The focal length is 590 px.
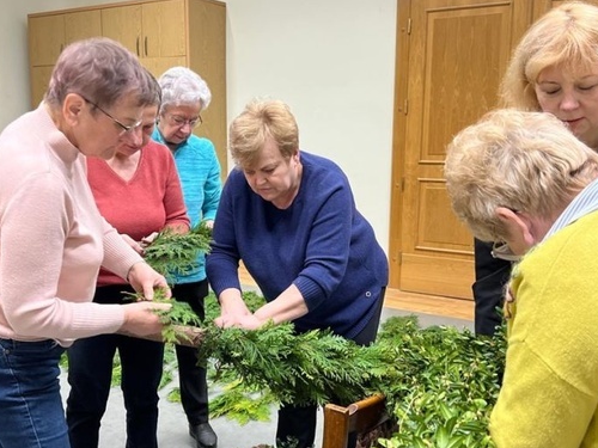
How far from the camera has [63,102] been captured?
1178mm

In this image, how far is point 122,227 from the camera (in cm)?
186

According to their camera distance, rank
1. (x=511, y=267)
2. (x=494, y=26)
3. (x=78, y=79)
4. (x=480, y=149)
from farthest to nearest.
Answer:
(x=494, y=26), (x=511, y=267), (x=78, y=79), (x=480, y=149)

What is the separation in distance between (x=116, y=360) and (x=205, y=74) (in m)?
3.01

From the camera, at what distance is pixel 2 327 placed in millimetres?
1227

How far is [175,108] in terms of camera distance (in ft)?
7.49

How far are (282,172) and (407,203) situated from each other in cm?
351

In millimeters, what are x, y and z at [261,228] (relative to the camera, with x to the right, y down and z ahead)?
(-112, 14, 1730)

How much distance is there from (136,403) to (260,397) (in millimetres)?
1192

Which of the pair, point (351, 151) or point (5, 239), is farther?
point (351, 151)

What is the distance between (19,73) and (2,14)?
639 millimetres

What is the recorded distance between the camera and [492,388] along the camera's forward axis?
1133mm

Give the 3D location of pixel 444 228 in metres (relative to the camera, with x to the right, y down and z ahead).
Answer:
(1.18, 0.04, 4.82)

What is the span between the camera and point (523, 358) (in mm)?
829

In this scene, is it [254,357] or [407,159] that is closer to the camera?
[254,357]

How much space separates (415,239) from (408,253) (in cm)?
14

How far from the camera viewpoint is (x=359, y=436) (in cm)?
124

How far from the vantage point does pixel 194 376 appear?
2631 mm

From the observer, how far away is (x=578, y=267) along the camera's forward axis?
2.57ft

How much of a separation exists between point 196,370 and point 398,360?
1515 mm

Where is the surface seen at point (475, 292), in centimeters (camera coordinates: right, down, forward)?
(44, 17, 148)

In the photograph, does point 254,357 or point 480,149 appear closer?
point 480,149

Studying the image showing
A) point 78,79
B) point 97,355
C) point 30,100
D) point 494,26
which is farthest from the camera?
point 30,100
